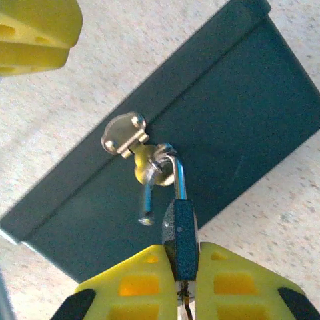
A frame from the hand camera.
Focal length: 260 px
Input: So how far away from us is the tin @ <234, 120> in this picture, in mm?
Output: It's 134 millimeters away.
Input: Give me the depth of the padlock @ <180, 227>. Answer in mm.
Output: Looks like 83 millimeters.
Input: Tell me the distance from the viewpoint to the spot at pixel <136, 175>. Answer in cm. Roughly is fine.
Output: I'd estimate 13 centimeters.
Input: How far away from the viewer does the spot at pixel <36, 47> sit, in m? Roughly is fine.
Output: 0.13 meters from the camera.
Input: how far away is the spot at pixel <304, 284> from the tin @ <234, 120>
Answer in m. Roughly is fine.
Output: That's roughly 0.14 meters.
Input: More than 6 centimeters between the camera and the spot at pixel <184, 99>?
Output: Yes
